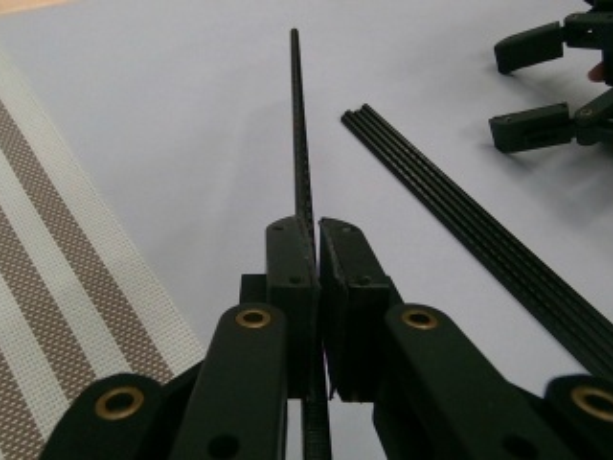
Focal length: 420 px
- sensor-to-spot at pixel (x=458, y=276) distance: 21 cm
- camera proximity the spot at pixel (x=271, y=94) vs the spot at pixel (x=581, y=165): the spot at pixel (x=271, y=94)
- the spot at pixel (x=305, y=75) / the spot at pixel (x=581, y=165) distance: 19 cm
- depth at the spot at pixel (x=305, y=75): 26 cm
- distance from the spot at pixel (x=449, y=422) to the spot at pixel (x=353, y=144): 20 cm
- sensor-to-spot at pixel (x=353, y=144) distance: 24 cm
